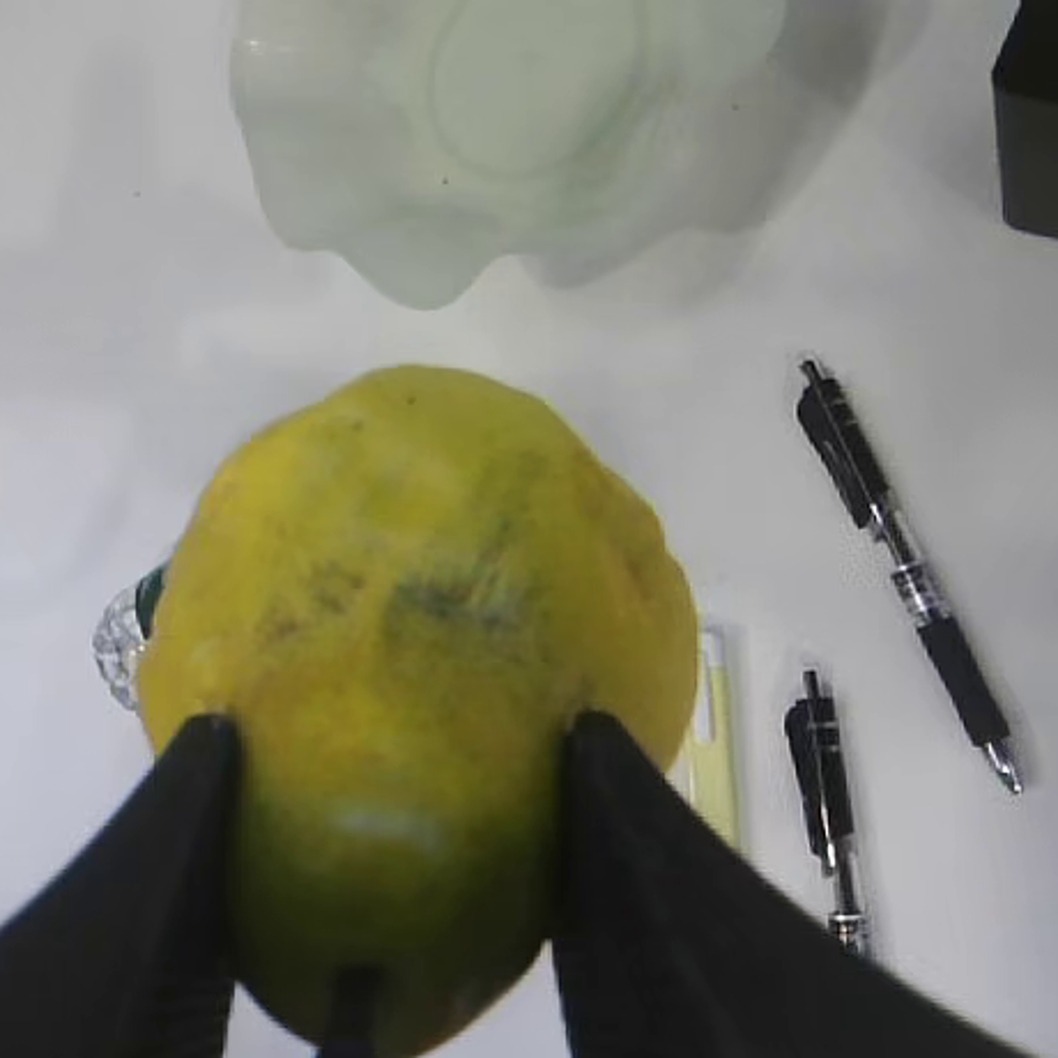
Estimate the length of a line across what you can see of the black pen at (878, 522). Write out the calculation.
Actual size ≈ 14.9 cm
Edge pixels: (800, 366), (1013, 792)
Apparent size = √((1013 - 800)² + (792 - 366)²) = 476 px
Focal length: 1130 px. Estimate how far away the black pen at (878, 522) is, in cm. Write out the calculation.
Depth = focal length × actual size / apparent size = 1130 × 14.9 / 476 = 35.4 cm
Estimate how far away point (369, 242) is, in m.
0.430
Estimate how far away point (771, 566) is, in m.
0.386
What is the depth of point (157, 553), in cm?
53.0
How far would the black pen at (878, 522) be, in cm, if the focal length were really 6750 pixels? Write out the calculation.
Depth = focal length × actual size / apparent size = 6750 × 14.9 / 476 = 211.3 cm
